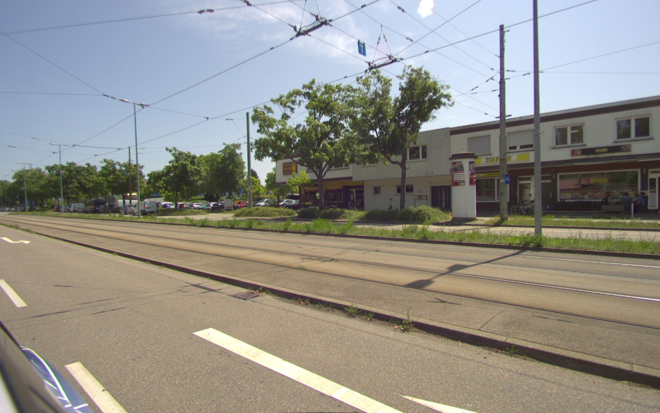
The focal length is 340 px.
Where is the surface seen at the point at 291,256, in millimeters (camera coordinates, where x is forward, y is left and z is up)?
(9379, 907, -1356)

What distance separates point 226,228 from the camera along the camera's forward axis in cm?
1899

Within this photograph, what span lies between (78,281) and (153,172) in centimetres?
4573

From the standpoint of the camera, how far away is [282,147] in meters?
28.6

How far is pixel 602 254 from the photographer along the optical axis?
826 cm

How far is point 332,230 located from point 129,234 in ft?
37.3

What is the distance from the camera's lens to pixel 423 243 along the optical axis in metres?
11.2

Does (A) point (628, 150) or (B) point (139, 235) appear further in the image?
(A) point (628, 150)

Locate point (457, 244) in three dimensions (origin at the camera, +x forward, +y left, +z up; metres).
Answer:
(10.54, -4.07, -1.18)

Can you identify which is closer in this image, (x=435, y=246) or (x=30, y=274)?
(x=30, y=274)

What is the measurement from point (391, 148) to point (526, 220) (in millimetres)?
9208

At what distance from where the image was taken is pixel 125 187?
196ft

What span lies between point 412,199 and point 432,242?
22.1 metres

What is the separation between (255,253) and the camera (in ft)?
33.0

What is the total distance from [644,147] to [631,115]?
2.03 m

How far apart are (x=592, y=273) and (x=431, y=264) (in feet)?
9.72

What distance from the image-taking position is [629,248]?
325 inches

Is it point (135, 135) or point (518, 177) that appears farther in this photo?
point (135, 135)

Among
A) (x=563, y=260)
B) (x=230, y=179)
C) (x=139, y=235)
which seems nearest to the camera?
(x=563, y=260)

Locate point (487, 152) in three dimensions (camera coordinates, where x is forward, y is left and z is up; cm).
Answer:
(2647, -1254, 397)

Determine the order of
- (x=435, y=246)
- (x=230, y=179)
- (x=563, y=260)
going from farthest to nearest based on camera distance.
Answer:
(x=230, y=179) > (x=435, y=246) > (x=563, y=260)

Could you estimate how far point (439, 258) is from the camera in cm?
865

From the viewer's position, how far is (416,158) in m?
30.4
